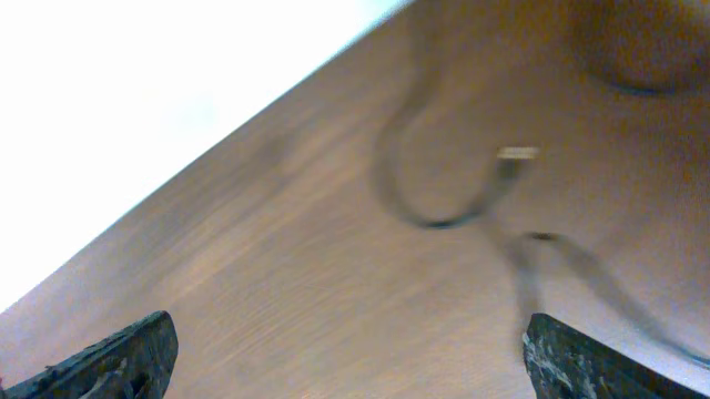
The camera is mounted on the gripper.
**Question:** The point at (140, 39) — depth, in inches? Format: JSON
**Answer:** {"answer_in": 12.0}

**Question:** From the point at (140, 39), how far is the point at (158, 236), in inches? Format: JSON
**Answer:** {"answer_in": 10.1}

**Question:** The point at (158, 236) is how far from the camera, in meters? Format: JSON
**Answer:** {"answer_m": 0.466}

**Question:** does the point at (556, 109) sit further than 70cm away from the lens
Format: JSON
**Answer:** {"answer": false}

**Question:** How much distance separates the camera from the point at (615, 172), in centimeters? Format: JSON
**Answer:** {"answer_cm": 33.1}

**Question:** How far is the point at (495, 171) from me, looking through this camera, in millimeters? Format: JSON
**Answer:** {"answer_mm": 362}

